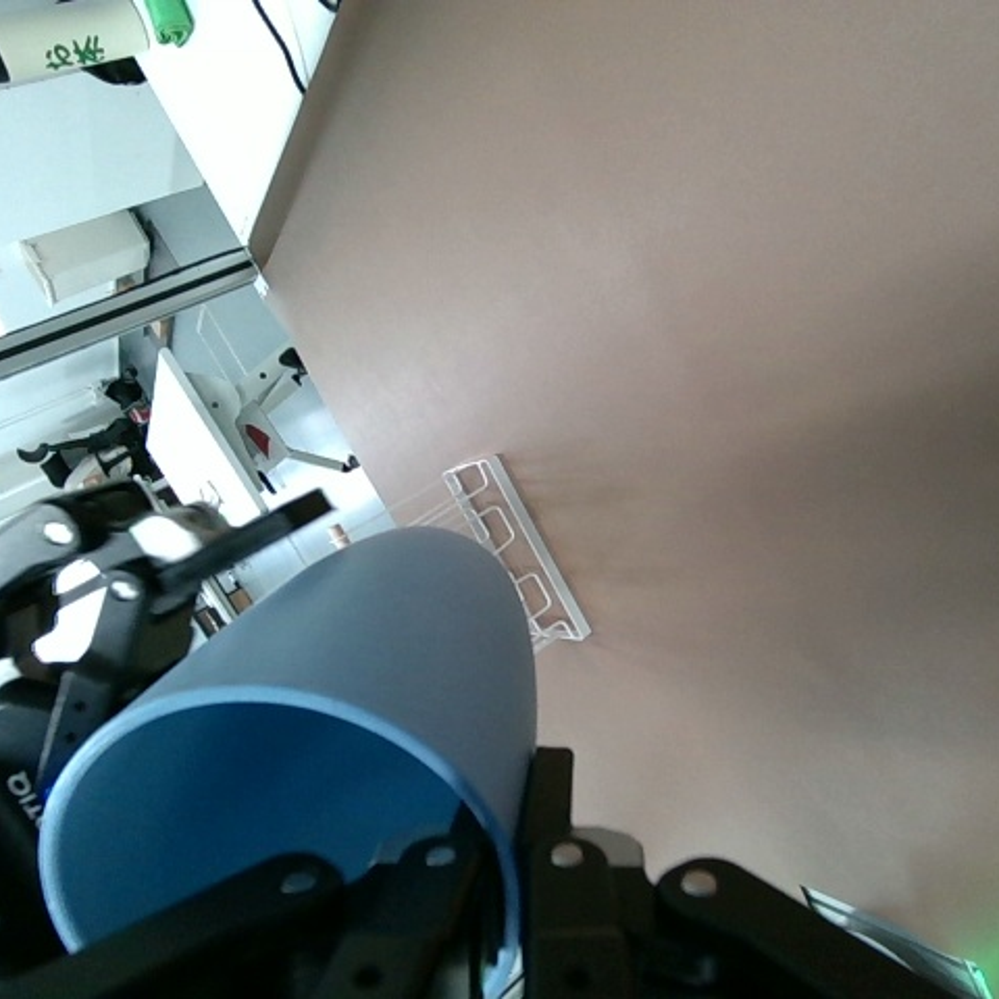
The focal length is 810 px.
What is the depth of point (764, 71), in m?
0.410
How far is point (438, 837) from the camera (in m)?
0.122
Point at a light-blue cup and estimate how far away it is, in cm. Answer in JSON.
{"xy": [361, 706], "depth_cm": 11.4}
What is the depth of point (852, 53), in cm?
37.2
